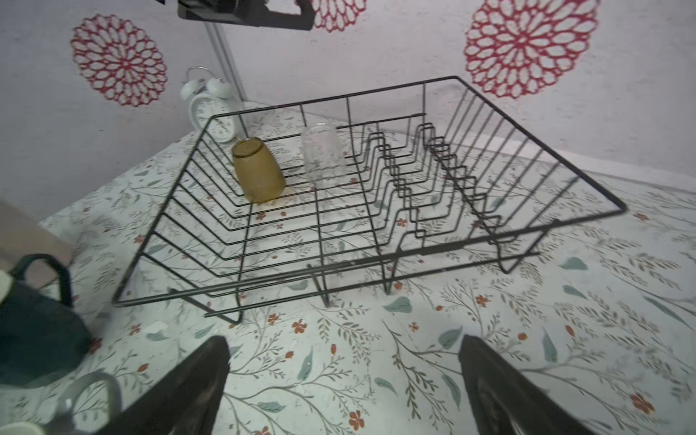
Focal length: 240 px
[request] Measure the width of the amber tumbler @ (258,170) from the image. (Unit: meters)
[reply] 0.066 meters.
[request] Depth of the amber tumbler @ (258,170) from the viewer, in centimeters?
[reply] 37.6 centimeters.
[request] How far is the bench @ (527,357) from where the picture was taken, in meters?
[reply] 0.247 meters.
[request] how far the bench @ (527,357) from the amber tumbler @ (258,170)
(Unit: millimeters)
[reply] 398 millimeters.
